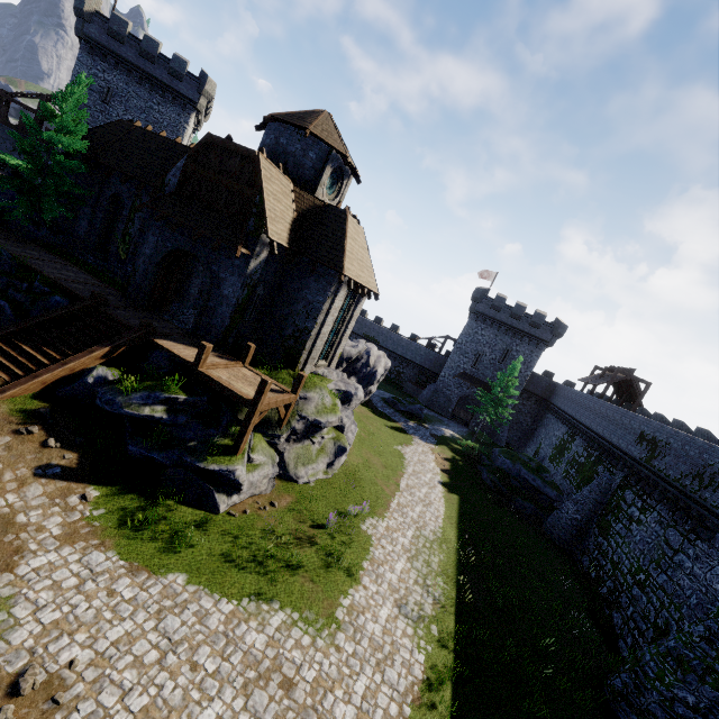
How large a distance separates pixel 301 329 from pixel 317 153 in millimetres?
9597

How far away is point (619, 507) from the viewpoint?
2206 cm

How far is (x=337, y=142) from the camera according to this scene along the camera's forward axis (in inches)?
787

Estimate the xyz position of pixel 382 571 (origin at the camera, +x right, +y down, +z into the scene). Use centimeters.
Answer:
(90, 832, 1412)

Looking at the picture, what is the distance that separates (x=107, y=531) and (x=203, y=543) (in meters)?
2.74

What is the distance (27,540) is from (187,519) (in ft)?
13.3

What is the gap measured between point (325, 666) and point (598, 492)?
22463mm

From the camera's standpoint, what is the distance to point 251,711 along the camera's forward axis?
7961 millimetres

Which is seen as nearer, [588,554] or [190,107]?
[588,554]

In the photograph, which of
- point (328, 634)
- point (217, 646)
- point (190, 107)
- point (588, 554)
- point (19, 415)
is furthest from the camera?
point (190, 107)

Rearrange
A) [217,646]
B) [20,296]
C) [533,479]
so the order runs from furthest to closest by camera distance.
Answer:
[533,479], [20,296], [217,646]

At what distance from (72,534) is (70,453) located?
277 centimetres

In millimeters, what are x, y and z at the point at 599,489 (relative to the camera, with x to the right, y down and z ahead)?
(16231, 8781, 24328)

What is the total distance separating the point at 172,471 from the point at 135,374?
4073mm

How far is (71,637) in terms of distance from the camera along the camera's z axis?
7785mm

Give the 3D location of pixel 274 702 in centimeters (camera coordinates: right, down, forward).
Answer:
(-196, 794, 832)

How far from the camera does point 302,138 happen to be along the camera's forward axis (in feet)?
62.6

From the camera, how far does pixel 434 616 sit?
1315cm

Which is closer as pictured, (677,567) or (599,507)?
(677,567)

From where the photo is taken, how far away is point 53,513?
10.1 m

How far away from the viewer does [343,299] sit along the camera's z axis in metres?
20.6

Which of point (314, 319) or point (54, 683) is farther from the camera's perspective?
point (314, 319)

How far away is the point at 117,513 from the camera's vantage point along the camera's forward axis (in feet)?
36.5
